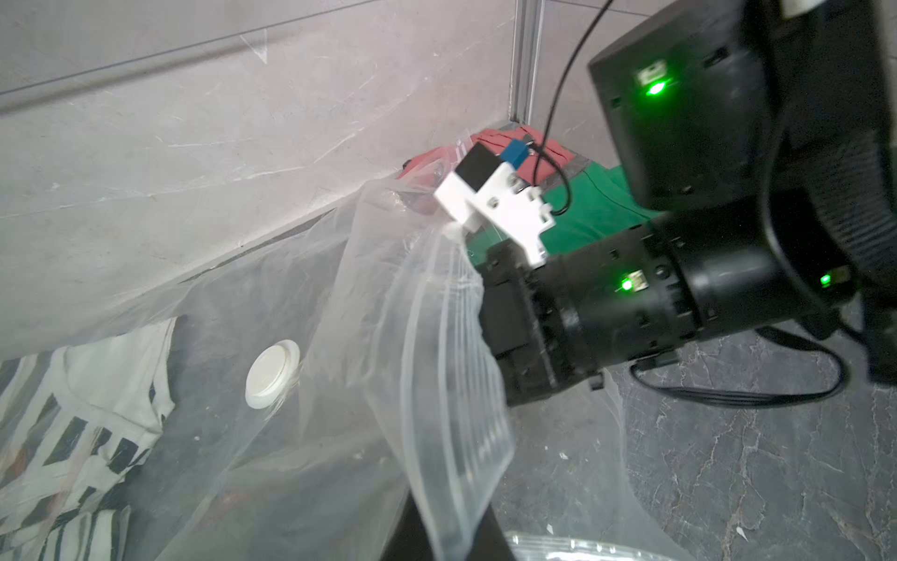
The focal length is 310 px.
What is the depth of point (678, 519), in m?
0.236
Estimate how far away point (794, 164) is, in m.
0.096
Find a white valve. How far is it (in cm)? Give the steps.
Location: (272, 372)
Edge pixels: (254, 360), (289, 388)
Size in pixels = √((289 − 254)² + (388 − 360)²) = 45 px
Actual size ≈ 4.9 cm
Distance = focal length × actual size ÷ size in pixels = 310 × 4.9 ÷ 45 = 33.8 cm
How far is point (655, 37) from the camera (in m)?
0.096
